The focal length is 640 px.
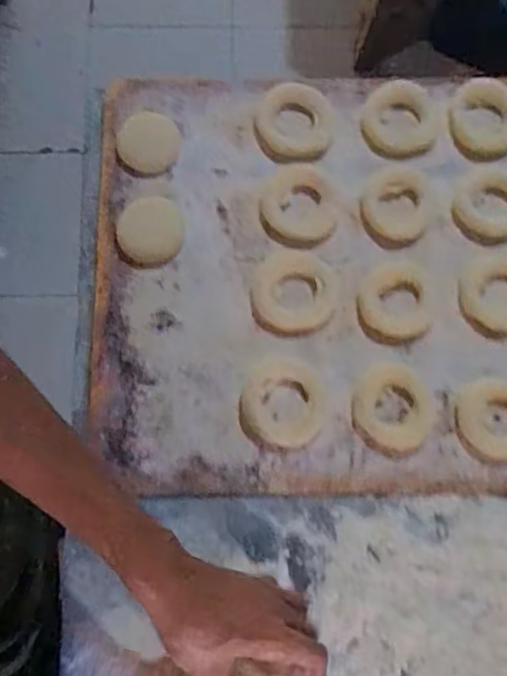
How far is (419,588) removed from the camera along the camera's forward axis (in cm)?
53.7

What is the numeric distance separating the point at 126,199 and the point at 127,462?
257 mm

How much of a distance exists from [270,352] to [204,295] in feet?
0.272

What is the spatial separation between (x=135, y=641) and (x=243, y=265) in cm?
34.5

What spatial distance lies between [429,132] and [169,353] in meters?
0.346

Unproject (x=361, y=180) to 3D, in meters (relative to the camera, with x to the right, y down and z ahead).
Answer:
(0.106, -0.154, 0.642)

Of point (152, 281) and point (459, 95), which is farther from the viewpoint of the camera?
point (459, 95)

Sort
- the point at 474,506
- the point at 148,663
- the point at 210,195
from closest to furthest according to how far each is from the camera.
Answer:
1. the point at 148,663
2. the point at 474,506
3. the point at 210,195

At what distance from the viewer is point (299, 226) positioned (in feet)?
2.059

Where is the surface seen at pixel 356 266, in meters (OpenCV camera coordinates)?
(0.097, -0.067, 0.612)

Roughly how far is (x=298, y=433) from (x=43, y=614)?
27.6cm

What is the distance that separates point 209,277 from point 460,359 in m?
0.243

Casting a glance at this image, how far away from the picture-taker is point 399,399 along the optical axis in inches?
22.64

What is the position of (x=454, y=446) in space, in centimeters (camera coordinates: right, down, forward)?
(17.9, 9.7, 57.3)

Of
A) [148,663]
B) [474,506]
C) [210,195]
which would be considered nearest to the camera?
[148,663]

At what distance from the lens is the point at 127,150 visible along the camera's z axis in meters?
0.654

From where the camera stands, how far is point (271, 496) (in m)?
0.553

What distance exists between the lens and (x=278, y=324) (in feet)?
1.953

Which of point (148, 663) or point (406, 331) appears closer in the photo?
point (148, 663)

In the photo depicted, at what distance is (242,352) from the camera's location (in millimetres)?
584

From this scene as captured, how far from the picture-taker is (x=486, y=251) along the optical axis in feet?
2.060

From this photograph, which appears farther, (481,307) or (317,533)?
(481,307)

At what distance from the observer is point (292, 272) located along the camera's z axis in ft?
1.999
